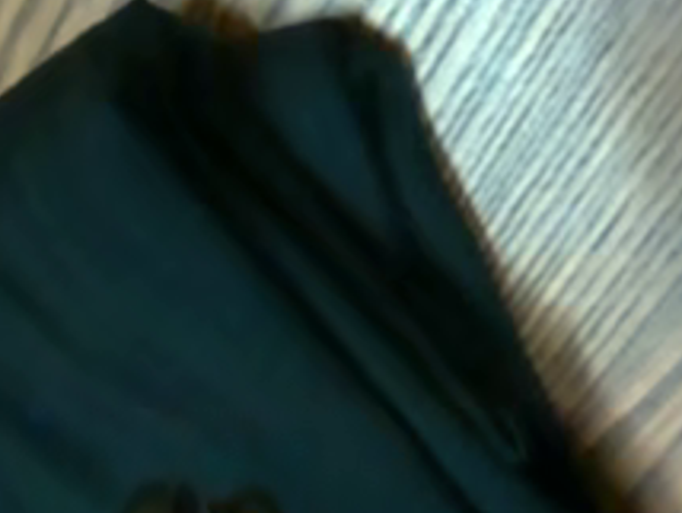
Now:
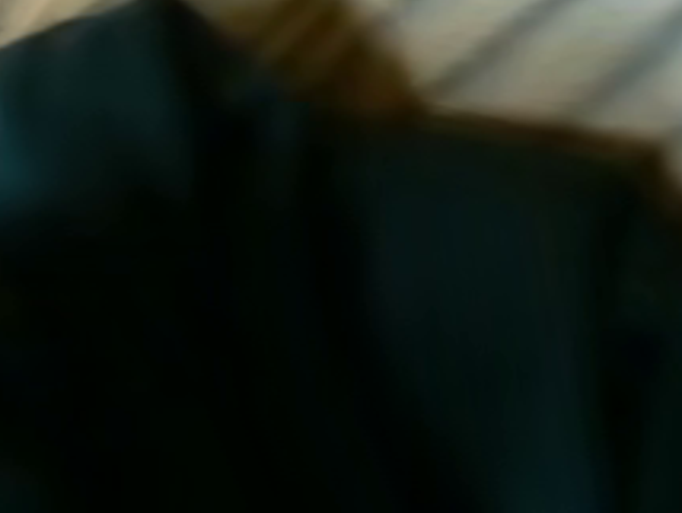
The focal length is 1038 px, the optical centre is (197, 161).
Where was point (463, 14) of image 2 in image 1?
out of view
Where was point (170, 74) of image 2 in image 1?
[148, 42]
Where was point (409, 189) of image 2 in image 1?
[265, 64]
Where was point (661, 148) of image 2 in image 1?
[360, 17]
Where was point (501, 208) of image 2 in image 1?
[304, 56]
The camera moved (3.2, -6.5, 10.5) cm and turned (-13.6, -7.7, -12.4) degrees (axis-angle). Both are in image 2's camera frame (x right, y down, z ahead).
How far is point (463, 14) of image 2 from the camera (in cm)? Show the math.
Same point in image 1: out of view, so can't triangulate
Estimated depth ~ 9.4 cm
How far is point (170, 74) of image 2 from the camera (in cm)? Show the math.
Same point in image 1: (148, 42)
Lens distortion: small
Corrected for the turn = (148, 42) rotated by (13.6, 7.7, 12.4) degrees = (345, -212)
Disparity in y = -212 - 74 = -286 px
Pixels from centre = -212 - 161 = -373 px
Depth = (focal length * move down - pixels from centre * move ahead) / disparity = (1038 * (-6.5) - (-373) * 10.5) / (-286) = (-6747 - (-3916.5)) / (-286) = -2830.5 / (-286) = 9.9 cm
